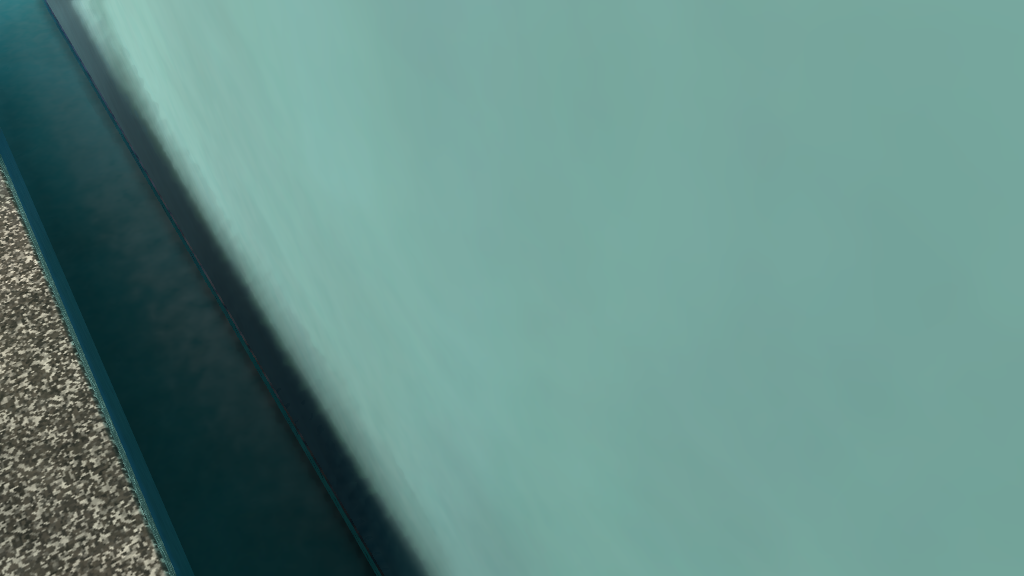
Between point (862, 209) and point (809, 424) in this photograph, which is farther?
point (809, 424)

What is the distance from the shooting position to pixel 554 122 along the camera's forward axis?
1.061 ft

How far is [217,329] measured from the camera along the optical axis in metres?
2.230

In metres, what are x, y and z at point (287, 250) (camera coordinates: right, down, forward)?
(-0.283, -0.047, 0.978)

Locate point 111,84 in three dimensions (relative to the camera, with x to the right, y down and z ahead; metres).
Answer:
(-1.136, -0.577, 2.204)

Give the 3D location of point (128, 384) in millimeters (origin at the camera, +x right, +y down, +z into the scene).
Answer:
(-1037, 261, 2101)

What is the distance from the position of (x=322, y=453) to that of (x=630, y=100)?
5.029ft

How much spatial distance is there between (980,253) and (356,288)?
622 millimetres

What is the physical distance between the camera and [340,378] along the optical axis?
1.056m

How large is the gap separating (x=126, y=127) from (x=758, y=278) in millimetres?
2580

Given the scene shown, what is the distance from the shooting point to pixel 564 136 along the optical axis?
32.1 centimetres

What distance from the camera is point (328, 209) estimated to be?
0.710m

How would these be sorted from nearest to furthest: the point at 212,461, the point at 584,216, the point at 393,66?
1. the point at 584,216
2. the point at 393,66
3. the point at 212,461

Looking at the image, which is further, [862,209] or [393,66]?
[393,66]

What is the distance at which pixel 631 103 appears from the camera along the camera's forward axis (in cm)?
27.5

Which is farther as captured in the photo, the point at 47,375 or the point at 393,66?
the point at 47,375

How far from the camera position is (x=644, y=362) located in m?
0.346

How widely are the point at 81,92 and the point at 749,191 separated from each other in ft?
10.750

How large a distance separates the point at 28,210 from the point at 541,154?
228.4 cm

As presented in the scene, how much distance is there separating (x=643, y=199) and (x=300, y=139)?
0.469 m

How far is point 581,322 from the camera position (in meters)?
0.381

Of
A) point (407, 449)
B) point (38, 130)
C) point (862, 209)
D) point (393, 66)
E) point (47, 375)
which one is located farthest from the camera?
point (38, 130)

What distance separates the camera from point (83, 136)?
109.39 inches
